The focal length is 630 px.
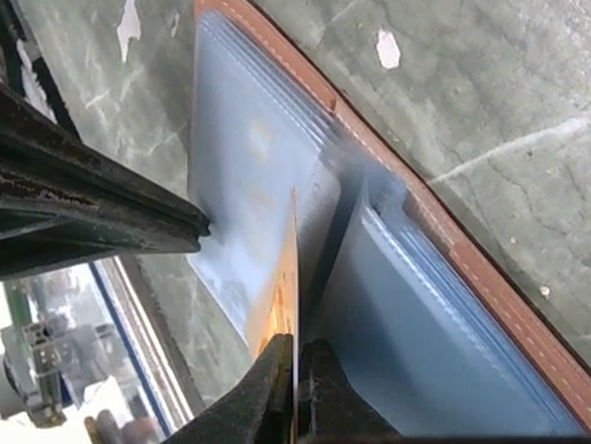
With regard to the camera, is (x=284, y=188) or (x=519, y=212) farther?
(x=284, y=188)

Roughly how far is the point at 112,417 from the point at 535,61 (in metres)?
0.620

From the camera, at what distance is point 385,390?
0.144 m

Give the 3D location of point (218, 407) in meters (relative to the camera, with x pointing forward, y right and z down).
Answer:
(0.098, -0.012, 0.029)

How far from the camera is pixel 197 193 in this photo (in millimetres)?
203

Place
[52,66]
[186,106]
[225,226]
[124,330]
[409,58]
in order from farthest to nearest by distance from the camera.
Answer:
[124,330] > [52,66] > [186,106] > [225,226] > [409,58]

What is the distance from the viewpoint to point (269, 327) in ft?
0.598

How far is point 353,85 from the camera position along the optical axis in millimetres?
138

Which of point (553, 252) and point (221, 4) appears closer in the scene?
point (553, 252)

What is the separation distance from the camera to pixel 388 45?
0.125m

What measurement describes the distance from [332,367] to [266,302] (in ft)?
0.221

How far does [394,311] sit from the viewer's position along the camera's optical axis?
0.132m

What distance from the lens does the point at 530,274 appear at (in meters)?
0.108

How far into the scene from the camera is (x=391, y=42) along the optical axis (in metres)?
0.125

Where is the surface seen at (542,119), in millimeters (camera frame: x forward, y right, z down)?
(99, 39, -16)

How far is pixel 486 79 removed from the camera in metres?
0.107

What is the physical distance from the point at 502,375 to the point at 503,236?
2.5 cm

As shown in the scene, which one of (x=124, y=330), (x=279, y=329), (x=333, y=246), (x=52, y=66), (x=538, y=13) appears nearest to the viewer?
(x=538, y=13)

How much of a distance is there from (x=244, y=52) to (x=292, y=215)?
41 mm

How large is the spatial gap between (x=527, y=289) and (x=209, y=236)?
0.116m

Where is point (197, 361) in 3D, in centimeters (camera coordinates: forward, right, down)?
(29.4, -4.6, 6.5)

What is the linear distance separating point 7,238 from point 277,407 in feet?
0.472

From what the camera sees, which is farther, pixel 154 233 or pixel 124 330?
pixel 124 330
